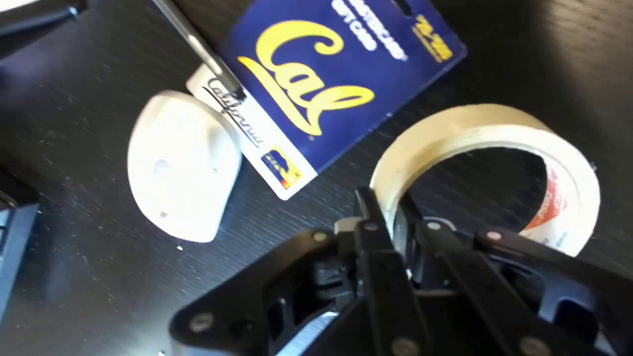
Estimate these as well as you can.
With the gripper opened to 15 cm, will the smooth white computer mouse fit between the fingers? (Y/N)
Y
